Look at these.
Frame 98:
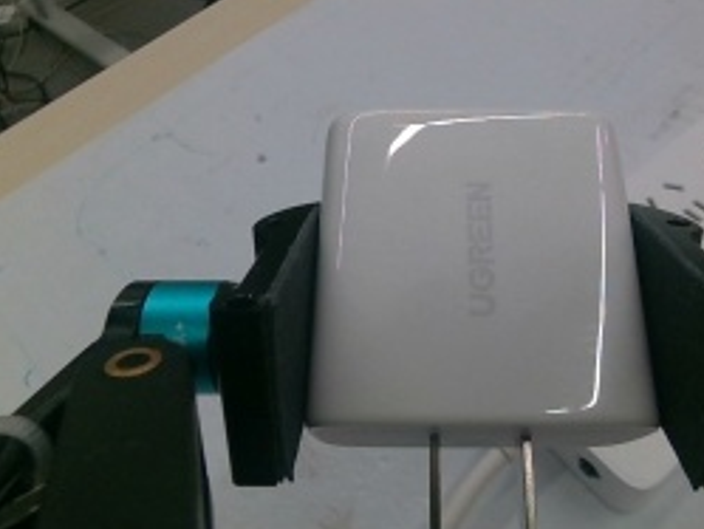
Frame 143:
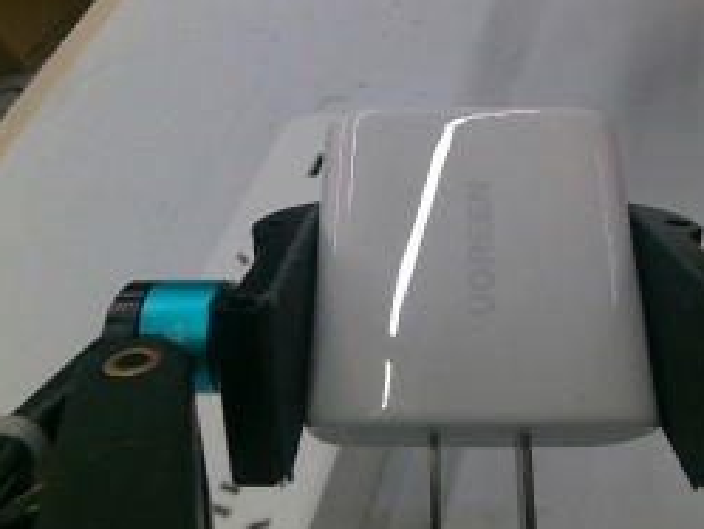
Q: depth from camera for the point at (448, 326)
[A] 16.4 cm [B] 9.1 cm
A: [B] 9.1 cm
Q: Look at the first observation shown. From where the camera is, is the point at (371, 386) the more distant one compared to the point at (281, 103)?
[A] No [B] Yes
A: [A] No
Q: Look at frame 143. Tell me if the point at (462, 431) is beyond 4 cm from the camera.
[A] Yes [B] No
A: [A] Yes
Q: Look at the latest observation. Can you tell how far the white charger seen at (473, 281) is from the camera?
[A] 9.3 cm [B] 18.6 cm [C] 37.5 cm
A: [A] 9.3 cm
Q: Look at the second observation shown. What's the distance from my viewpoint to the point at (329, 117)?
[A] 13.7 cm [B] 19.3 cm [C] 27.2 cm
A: [C] 27.2 cm
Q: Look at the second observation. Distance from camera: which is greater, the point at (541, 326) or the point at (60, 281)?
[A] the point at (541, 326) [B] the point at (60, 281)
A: [B] the point at (60, 281)
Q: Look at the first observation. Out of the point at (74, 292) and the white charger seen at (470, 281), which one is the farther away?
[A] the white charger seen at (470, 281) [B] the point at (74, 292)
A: [B] the point at (74, 292)
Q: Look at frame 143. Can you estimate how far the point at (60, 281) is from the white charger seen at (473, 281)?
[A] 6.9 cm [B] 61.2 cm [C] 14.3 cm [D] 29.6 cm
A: [D] 29.6 cm
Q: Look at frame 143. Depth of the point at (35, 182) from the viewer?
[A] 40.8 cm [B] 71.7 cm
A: [A] 40.8 cm
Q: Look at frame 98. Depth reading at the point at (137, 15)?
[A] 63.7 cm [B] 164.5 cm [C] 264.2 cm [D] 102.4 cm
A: [B] 164.5 cm
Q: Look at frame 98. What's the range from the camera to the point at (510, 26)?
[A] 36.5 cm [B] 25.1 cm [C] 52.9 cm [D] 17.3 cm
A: [A] 36.5 cm
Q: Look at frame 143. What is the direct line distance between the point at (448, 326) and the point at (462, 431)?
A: 1.5 cm
